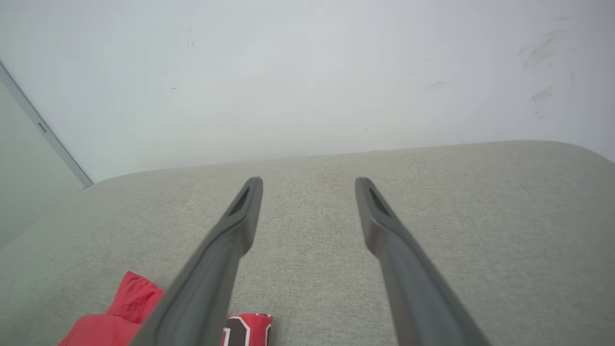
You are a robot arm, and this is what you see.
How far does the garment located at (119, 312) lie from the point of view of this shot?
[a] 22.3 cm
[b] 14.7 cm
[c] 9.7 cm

a

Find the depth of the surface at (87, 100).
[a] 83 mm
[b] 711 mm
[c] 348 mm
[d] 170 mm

b

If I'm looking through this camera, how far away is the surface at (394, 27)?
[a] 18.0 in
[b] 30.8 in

a

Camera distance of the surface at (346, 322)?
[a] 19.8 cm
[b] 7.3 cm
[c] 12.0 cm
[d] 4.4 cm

a

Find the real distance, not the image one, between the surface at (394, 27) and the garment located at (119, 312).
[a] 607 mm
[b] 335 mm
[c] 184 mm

a

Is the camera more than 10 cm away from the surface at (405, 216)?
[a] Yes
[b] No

a

